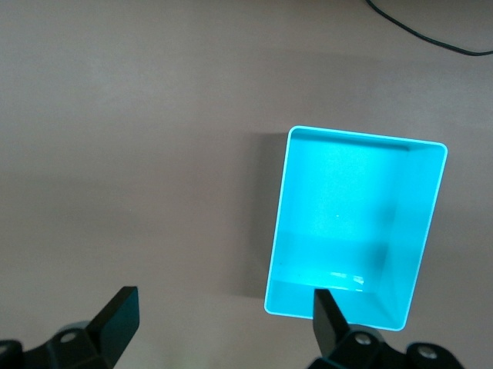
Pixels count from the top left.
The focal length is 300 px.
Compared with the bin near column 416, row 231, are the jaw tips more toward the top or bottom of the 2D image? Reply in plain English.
The jaw tips are closer to the bottom edge than the bin near column 416, row 231.
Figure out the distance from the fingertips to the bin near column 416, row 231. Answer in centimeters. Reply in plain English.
The gap is 40.5 cm.
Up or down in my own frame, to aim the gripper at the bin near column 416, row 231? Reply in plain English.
Move the gripper down.
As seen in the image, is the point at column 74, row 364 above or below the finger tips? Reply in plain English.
The point at column 74, row 364 appears below the finger tips in the image.
